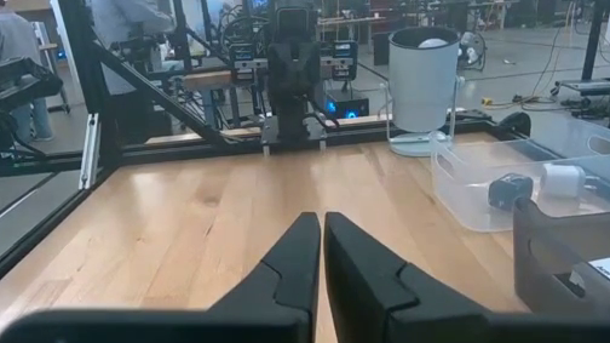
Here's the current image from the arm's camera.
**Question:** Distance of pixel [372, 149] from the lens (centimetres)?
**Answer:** 73.7

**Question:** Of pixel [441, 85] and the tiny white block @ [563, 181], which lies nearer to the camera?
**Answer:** tiny white block @ [563, 181]

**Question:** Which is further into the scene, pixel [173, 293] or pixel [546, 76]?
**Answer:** pixel [546, 76]

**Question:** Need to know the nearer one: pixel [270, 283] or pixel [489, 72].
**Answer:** pixel [270, 283]

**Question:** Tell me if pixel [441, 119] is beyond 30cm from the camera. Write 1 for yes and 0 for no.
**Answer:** 1

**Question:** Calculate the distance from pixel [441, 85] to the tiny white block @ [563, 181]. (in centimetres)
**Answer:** 23.0

